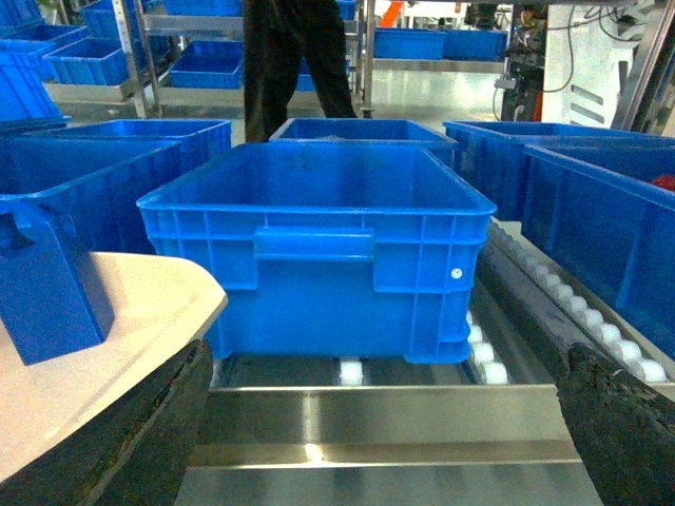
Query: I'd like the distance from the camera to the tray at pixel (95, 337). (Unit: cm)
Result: 26.9 cm
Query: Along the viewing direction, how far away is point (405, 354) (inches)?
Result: 17.2 in
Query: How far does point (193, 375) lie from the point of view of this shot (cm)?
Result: 8.8 cm
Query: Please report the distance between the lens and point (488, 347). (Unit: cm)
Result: 48.1 cm
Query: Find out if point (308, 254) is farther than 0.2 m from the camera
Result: yep
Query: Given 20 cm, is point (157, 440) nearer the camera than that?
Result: yep
